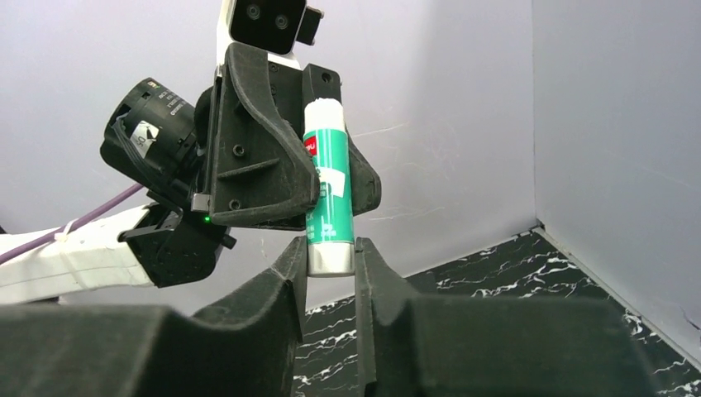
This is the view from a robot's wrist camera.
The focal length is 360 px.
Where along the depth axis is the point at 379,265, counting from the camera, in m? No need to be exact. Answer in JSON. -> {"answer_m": 0.11}
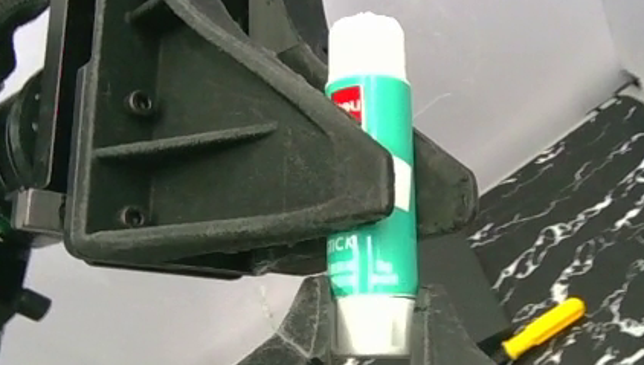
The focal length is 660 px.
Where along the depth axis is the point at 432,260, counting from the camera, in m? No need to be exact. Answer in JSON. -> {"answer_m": 0.68}
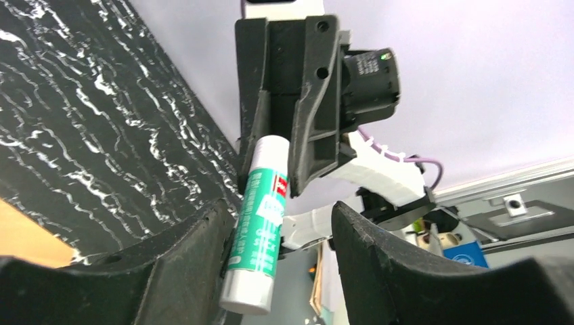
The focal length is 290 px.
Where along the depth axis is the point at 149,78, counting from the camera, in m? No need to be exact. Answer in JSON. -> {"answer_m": 0.65}
